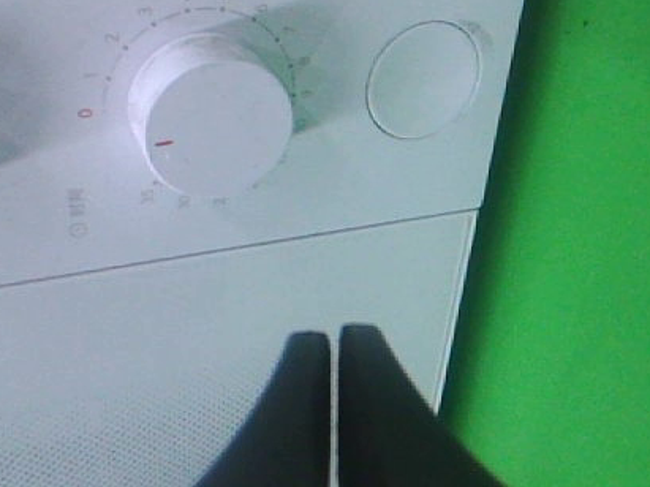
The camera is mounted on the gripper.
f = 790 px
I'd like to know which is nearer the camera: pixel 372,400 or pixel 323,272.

Pixel 372,400, it seems.

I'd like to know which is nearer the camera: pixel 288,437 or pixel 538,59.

Pixel 288,437, it seems.

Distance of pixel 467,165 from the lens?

That's 9.3 inches.

